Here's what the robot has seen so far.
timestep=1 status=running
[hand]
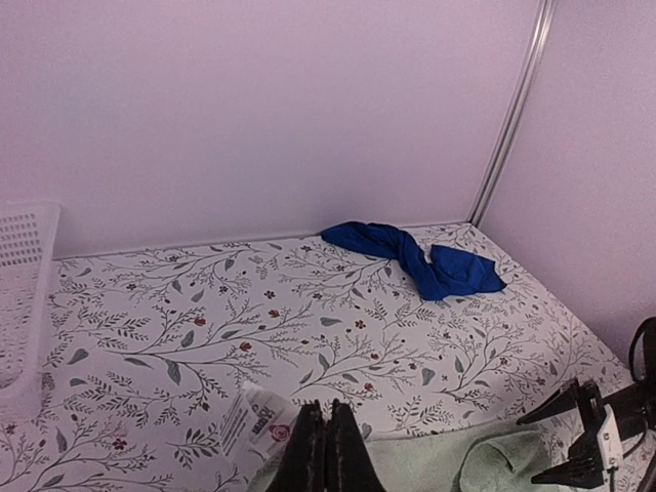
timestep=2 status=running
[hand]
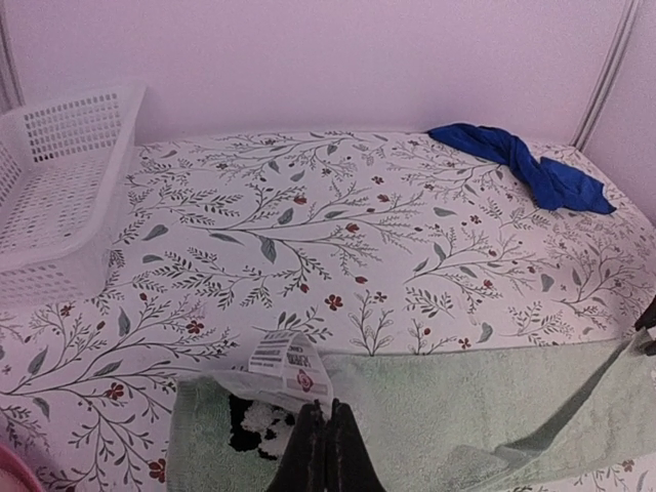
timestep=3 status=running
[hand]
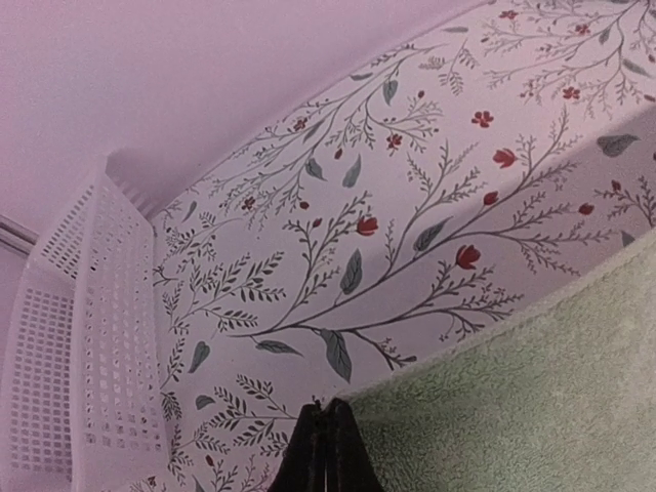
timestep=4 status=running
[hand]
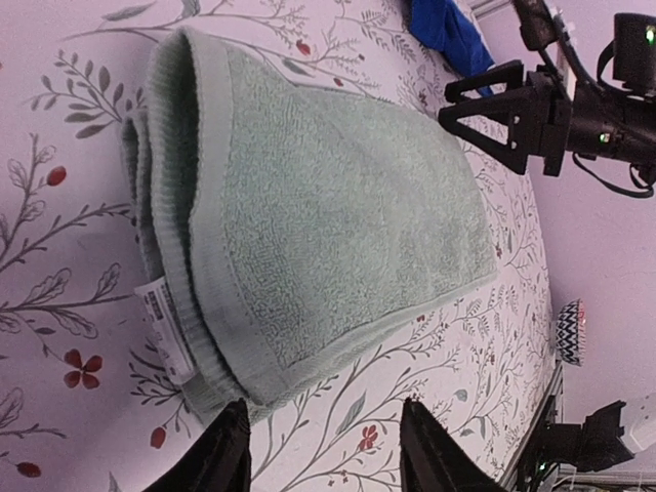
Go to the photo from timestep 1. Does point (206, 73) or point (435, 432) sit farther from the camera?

point (206, 73)

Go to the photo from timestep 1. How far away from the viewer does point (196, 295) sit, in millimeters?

484mm

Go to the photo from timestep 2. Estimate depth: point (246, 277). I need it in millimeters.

329mm

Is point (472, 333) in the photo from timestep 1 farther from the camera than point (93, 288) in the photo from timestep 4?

yes

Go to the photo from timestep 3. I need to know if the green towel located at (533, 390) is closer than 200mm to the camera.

yes

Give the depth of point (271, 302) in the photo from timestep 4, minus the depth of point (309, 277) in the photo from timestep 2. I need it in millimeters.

-222mm

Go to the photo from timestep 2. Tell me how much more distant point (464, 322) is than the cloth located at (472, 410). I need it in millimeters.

64mm

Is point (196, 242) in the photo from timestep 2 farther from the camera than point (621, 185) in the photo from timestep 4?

no

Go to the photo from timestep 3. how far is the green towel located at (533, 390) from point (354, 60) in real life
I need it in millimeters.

333mm

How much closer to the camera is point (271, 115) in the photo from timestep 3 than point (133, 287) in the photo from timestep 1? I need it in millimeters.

103mm

